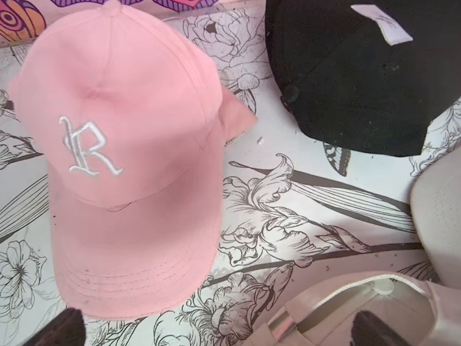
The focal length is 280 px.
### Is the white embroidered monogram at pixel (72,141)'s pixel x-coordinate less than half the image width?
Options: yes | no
yes

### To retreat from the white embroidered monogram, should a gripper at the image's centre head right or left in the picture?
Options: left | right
right

